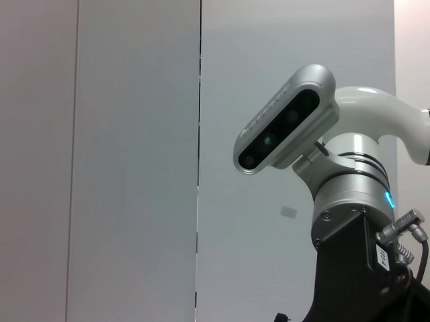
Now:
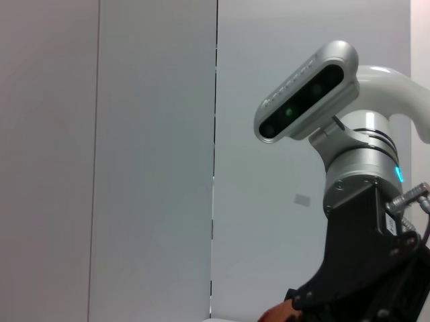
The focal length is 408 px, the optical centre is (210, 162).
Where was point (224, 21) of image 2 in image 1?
[209, 31]
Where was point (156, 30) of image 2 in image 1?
[139, 39]
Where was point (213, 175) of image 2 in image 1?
[198, 187]
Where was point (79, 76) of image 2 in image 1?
[57, 87]
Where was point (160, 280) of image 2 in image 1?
[142, 297]
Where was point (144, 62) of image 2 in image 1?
[126, 71]
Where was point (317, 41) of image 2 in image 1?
[302, 52]
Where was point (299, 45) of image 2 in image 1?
[285, 56]
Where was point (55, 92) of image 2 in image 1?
[30, 103]
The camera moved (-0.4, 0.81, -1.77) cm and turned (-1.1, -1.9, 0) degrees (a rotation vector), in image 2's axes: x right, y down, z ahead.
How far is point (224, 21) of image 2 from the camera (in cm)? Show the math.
Same point in image 1: (209, 31)
Lens distortion: small
Without the rotation = (209, 31) rotated by (1.1, 1.9, 0) degrees = (223, 22)
Shift in x = 223 - 224 = -1 px, too small to triangulate
Estimated depth ≈ 93.2 cm
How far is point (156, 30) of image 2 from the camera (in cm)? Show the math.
Same point in image 1: (139, 39)
Lens distortion: small
Without the rotation = (139, 39) rotated by (1.1, 1.9, 0) degrees = (152, 31)
Shift in x = 152 - 156 = -4 px, too small to triangulate
Estimated depth ≈ 71.1 cm
